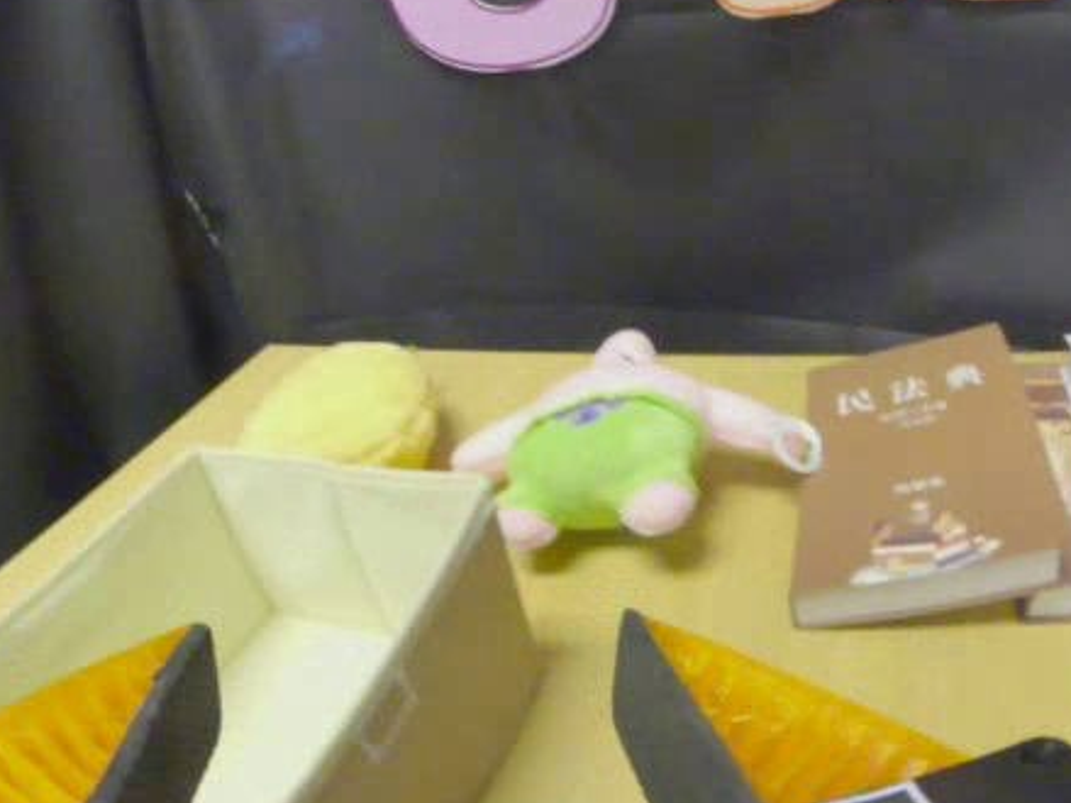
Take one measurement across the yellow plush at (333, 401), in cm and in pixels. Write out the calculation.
True size ≈ 14.7 cm
Edge pixels: (263, 395), (438, 410)
Size in the image = √((438 - 263)² + (410 - 395)²) = 176 px
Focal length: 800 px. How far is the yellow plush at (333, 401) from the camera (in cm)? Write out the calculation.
Distance = focal length · true size / size in the image = 800 · 14.7 / 176 = 66.8 cm
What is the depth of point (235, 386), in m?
0.93
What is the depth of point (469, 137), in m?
0.90
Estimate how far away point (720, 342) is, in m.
0.87
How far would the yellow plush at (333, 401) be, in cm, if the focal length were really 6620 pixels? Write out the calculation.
Distance = focal length · true size / size in the image = 6620 · 14.7 / 176 = 552.9 cm
